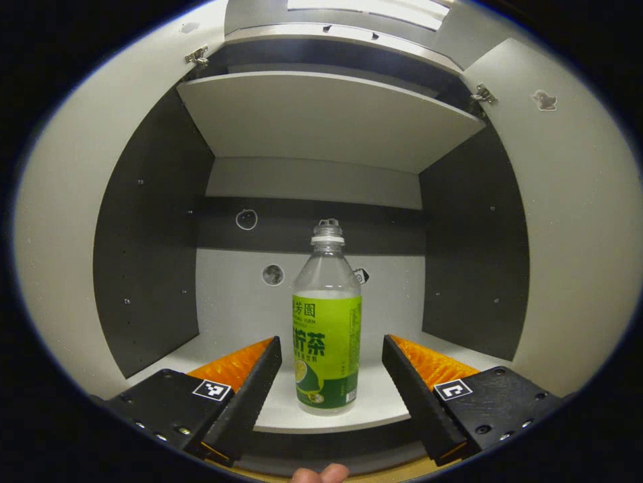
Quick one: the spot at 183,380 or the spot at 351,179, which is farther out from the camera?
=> spot at 351,179
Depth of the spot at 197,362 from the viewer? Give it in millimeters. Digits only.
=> 232
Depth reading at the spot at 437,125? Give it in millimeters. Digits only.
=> 265
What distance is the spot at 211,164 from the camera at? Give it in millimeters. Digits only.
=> 369
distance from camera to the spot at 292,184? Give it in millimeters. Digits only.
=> 395
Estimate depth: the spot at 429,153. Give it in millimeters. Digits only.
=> 355
